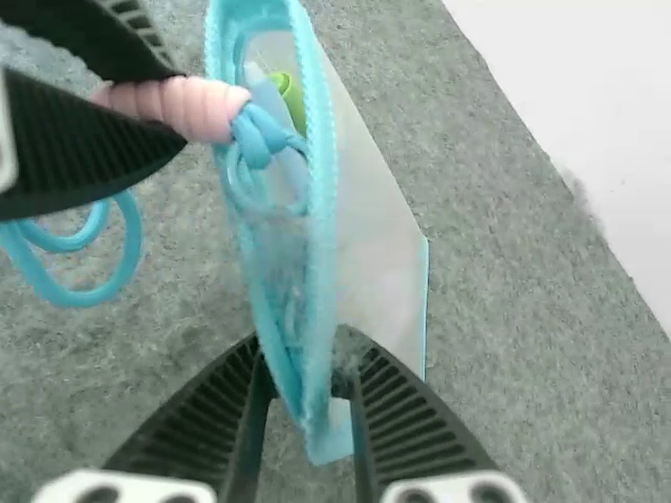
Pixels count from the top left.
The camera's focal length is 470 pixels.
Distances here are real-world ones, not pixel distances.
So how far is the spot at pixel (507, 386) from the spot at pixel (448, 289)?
Measured point to point, the spot at pixel (507, 386) and the spot at pixel (448, 289) are 0.070 m apart.

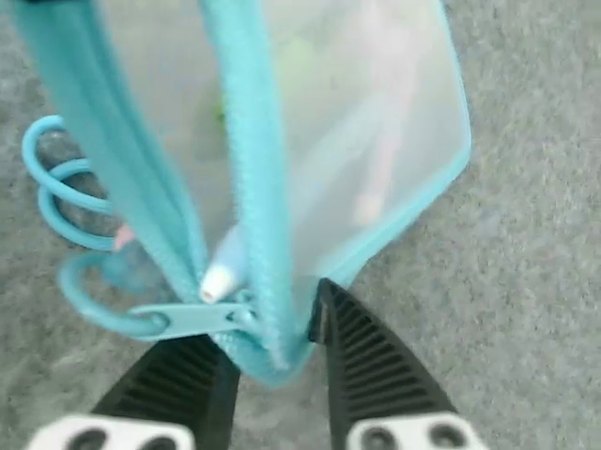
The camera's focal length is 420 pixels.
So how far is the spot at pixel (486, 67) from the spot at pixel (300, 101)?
Measured point to point, the spot at pixel (486, 67) and the spot at pixel (300, 101) are 0.131 m apart.

